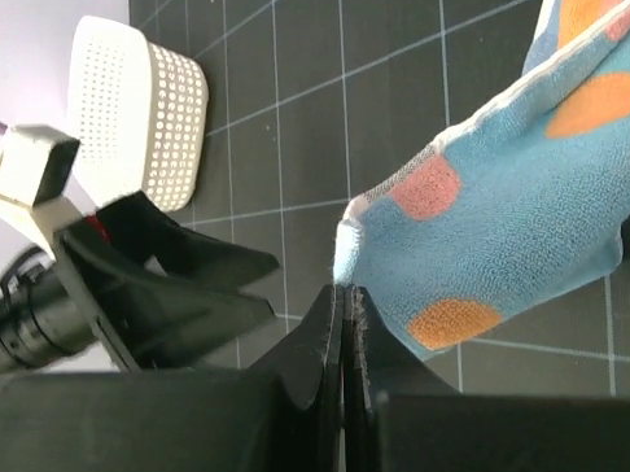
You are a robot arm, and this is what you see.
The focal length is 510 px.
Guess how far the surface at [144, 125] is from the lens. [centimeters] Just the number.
58

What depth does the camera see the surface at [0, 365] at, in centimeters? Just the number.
32

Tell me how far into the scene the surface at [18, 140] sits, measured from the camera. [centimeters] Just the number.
30

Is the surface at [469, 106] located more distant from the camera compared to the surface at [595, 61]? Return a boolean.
true

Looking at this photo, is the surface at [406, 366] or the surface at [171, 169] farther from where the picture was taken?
surface at [171, 169]

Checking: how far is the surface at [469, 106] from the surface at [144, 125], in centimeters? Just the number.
39

